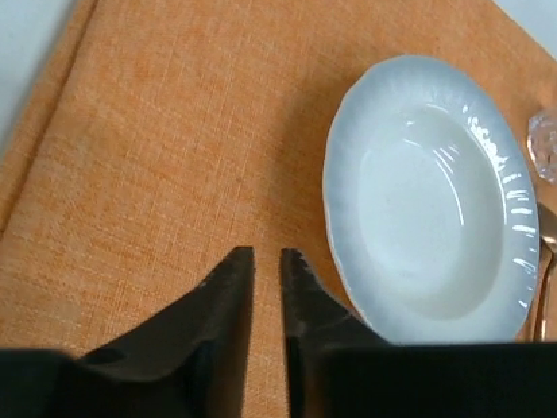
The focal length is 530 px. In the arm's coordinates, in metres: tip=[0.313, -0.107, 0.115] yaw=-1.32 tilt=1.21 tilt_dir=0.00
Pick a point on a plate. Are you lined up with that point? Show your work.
Plate: at (430, 202)
Going straight down, the gripper lands at: (157, 283)
Gap right in the picture ≈ 0.173 m
Gap up in the picture ≈ 0.058 m
Picture right, in the arm's axes = (cos(yaw), sin(yaw)) = (cos(-1.32), sin(-1.32)) = (0.248, -0.969)
Picture up, in the arm's axes = (-sin(yaw), cos(yaw)) = (0.969, 0.248)
Move = gap right × picture right + gap up × picture up = 0.173 × (0.248, -0.969) + 0.058 × (0.969, 0.248) = (0.099, -0.153) m
Goal = tip + move = (0.313, -0.107) + (0.099, -0.153) = (0.412, -0.260) m
Length of the move = √(0.099² + (-0.153)²) = 0.182 m
Lined up (within 0.02 m)? 0.182 ≥ 0.02, so no
